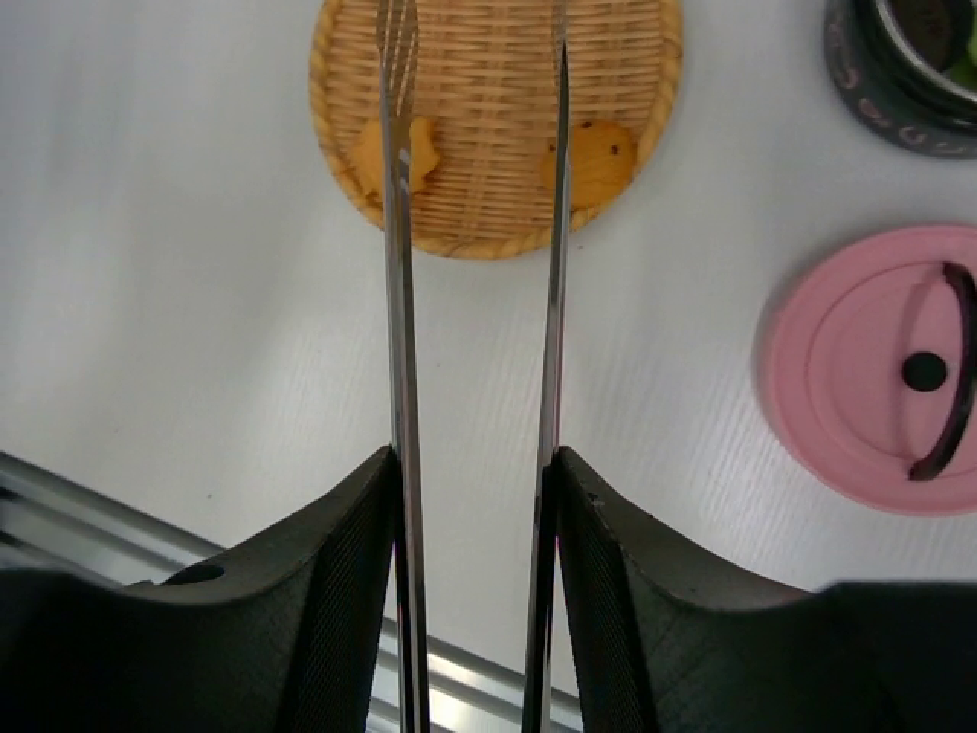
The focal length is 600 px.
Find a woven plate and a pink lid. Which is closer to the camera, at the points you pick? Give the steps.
Woven plate: pixel (486, 92), depth ~ 28.9 cm
Pink lid: pixel (860, 367), depth ~ 25.3 cm
Compare the depths: 25.3 < 28.9
Closer: pink lid
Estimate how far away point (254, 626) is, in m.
0.05
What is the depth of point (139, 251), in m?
0.36
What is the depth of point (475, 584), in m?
0.32
